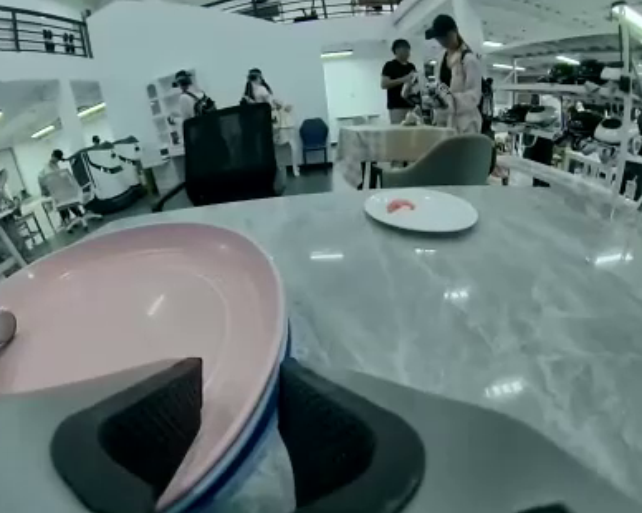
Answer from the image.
Query: Distance of the pink plate at <91, 306> from camera < 0.07 m?
Result: No.
Query: From where this photo was taken, how far away is the point at <161, 91>? Report lengths in metres. Reply in plain English.
Result: Looks like 2.78 m.
Query: Please report the distance between the lens and the point at <35, 229>. Report lengths in metres. Reply in plain English.
Result: It's roughly 1.99 m from the lens.
Query: If I'm looking through this camera, how far away is the point at <427, 222>? Report lengths in metres. Reply in plain English.
Result: I'd say 0.32 m.
Query: depth from camera for the point at <129, 239>
Report lengths in metres. Reply in plain English.
Result: Close to 0.15 m.
Query: What's the range from the camera to the point at <52, 192>? Report lengths in metres. Reply in plain English.
Result: It's 1.79 m away.
Query: How far back from the lens is the point at <172, 126>? Report lengths in metres. Reply in plain English.
Result: It's 3.06 m away.
Query: Could you estimate how far the point at <167, 149> is from the camera? Report lengths in metres. Reply in plain English.
Result: That's 3.00 m.
